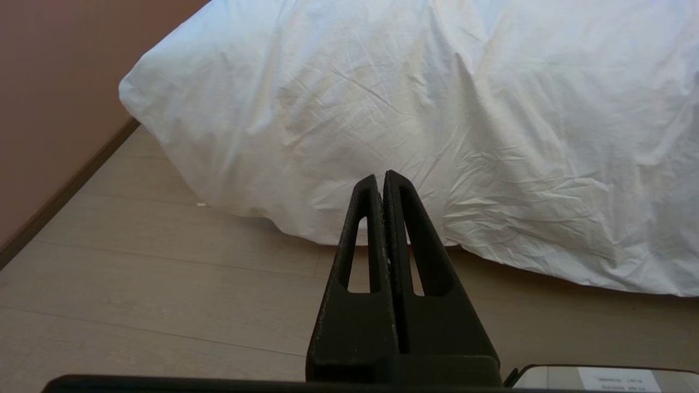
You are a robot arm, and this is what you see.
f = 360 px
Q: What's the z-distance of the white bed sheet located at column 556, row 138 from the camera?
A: About 52.7 cm.
